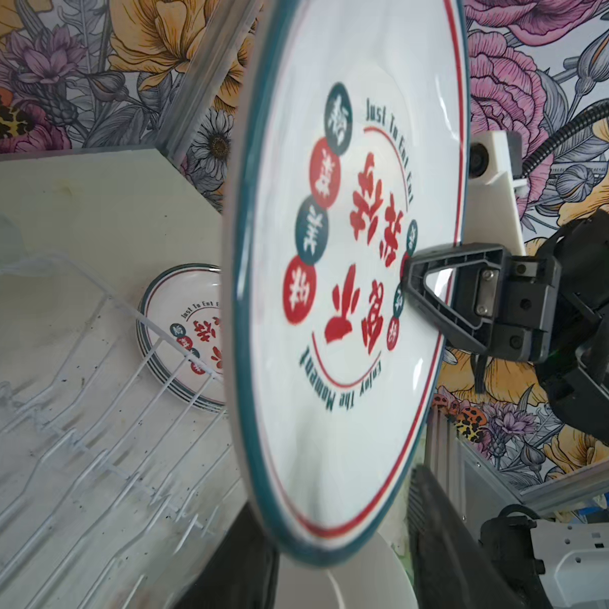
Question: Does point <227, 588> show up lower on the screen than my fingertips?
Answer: yes

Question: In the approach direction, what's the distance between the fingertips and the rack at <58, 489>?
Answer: approx. 120 mm

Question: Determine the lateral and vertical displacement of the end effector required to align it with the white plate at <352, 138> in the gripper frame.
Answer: 3 mm right, 80 mm up

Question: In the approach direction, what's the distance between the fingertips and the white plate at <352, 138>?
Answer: approx. 53 mm

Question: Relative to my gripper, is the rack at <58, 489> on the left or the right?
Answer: left

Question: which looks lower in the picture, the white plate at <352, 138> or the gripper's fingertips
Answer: the gripper's fingertips

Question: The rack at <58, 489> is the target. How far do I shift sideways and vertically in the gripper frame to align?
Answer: 229 mm left, 166 mm down

